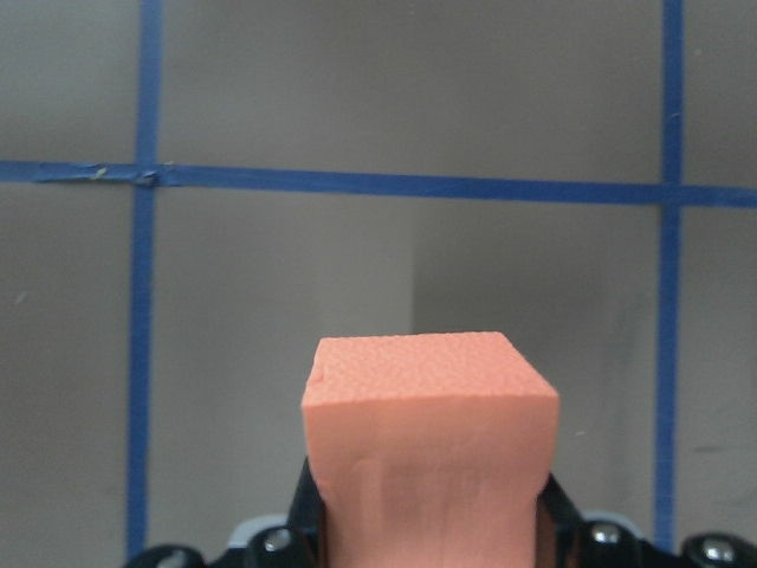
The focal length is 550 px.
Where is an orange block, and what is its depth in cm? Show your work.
Pixel: (432, 428)
Endpoints: (308, 450), (552, 450)
Size in pixels = 552 − 308 = 244 px
Actual size ≈ 5.9 cm
Distance = focal length × actual size ÷ size in pixels = 550 × 5.9 ÷ 244 = 13.3 cm
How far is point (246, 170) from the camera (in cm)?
25.3
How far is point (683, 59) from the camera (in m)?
0.26
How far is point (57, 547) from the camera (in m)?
0.25
